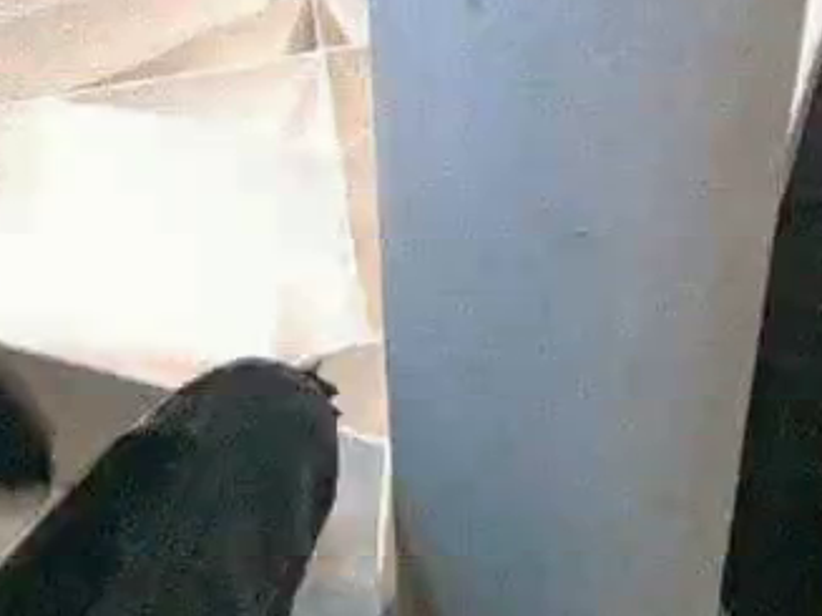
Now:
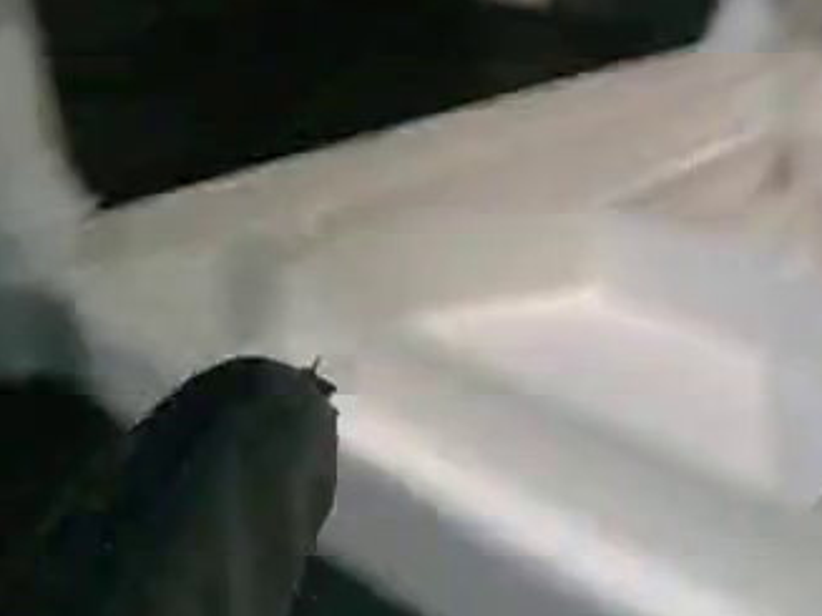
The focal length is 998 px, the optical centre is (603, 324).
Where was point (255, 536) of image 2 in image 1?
on the gripper
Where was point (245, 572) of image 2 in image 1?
on the gripper
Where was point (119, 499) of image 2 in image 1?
on the gripper
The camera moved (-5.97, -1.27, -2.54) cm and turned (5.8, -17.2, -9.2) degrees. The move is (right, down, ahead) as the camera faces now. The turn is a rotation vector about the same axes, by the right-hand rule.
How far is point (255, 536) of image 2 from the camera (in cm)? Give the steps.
In image 1: it moves with the camera, so can't triangulate
Depth ≈ 8.5 cm
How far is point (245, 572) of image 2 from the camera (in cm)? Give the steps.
In image 1: it moves with the camera, so can't triangulate
Depth ≈ 8.3 cm
